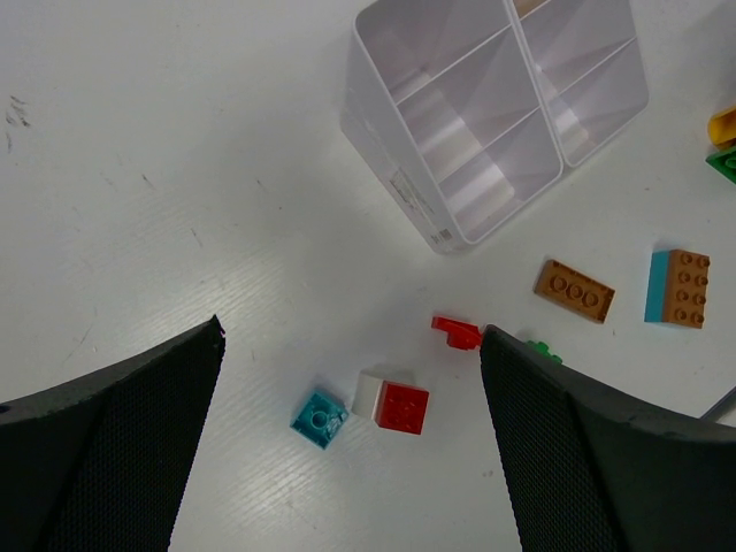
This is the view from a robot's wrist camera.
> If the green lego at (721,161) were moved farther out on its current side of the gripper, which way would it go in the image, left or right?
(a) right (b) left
a
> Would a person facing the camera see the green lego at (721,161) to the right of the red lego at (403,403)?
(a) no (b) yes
a
